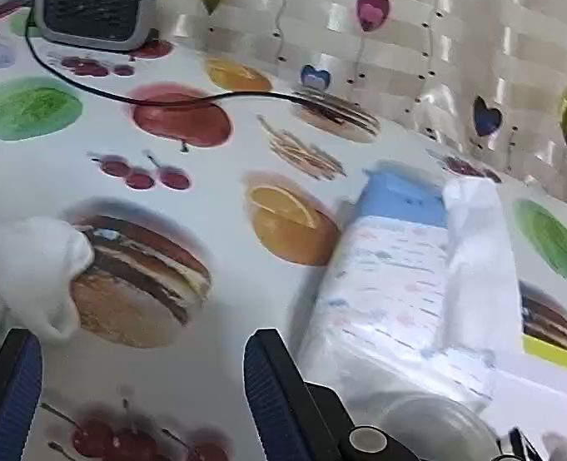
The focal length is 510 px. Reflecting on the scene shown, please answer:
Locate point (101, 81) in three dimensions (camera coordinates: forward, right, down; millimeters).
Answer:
(421, -158, -134)

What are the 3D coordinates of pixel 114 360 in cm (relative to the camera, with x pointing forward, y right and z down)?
(23.0, -7.8, 6.3)

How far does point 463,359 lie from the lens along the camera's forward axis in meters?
0.211

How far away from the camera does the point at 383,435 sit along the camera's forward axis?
0.087m

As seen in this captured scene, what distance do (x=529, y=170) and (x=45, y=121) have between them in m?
0.593

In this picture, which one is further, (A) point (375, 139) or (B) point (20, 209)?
(A) point (375, 139)

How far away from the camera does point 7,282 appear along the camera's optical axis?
0.212 metres

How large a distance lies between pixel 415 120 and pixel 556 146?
0.685 feet

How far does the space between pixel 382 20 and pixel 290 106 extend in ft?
0.640

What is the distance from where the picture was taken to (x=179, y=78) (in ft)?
1.514

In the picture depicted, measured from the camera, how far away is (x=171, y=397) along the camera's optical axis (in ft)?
0.748

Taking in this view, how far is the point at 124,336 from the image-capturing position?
0.794 feet

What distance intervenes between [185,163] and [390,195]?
15.3cm

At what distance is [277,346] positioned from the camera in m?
0.116

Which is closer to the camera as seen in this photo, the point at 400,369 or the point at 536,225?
the point at 400,369

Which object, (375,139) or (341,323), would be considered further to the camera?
(375,139)

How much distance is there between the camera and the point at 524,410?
29.0 centimetres

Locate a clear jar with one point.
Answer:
(434,422)
